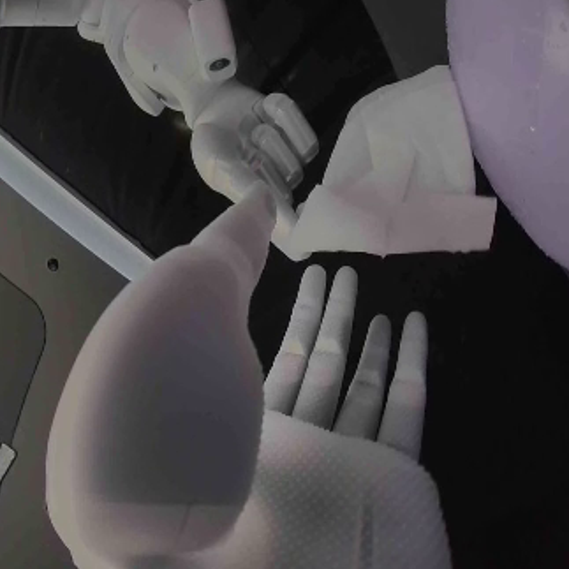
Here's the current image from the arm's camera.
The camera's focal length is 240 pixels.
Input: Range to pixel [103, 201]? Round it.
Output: Around 1.26 m.
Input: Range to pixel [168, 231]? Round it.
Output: Around 1.44 m.
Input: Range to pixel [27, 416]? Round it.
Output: Around 0.66 m.
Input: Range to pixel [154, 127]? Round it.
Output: Around 0.98 m.
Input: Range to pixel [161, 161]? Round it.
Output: Around 1.10 m.
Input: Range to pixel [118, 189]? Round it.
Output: Around 1.20 m.
